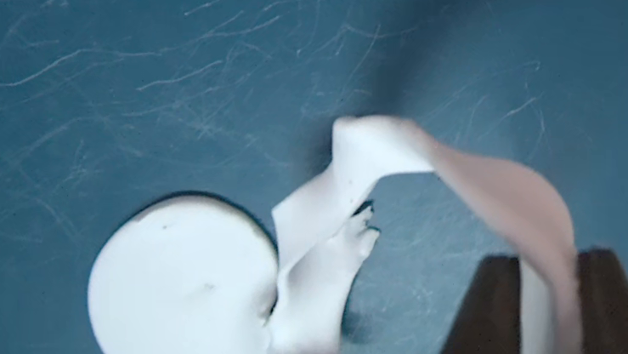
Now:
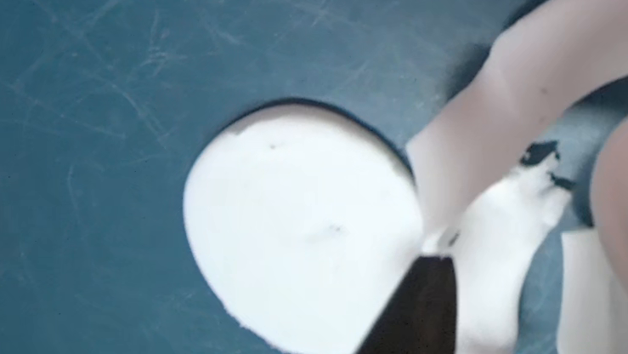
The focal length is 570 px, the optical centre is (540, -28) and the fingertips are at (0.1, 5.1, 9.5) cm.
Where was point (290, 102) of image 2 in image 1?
[180, 194]
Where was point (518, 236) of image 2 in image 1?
[342, 266]
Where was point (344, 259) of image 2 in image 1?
[213, 309]
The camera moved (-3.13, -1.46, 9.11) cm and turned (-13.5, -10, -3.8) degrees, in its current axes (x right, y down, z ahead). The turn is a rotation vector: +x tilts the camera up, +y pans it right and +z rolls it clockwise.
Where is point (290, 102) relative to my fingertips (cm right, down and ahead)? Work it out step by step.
Same point in image 1: (180, 194)
Lens distortion: small, but non-square pixels can throw off triangulation
Estimated depth ≈ 13.6 cm
Right of the camera ≈ -6.0 cm
Down from the camera ≈ 2.9 cm
From the fingertips = (right, down, depth) - fingertips = (-6.0, 2.9, 13.6) - (0.1, 5.1, 9.5) = (-6.1, -2.2, 4.1) cm
Between the fingers? no
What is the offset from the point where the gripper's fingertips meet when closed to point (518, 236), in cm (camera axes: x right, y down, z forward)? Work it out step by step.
Same point in image 1: (342, 266)
Lens distortion: small
Corrected for the turn = (342, 266) rotated by (13.5, 10, 3.8) degrees = (447, 94)
Parallax in y = 94 - 236 = -142 px
Pixels from centre = 94 - (-28) = 122 px
Depth = (focal length * move down - pixels from centre * move ahead) / parallax = (570 * (-1.46) - 122 * 9.11) / (-142) = (-832.2 - 1111.42) / (-142) = -1943.62 / (-142) = 13.7 cm
Right of the camera ≈ -0.5 cm
Down from the camera ≈ 5.9 cm
From the fingertips = (right, down, depth) - fingertips = (-0.5, 5.9, 13.7) - (0.1, 5.1, 9.5) = (-0.6, 0.8, 4.2) cm
Between the fingers? no
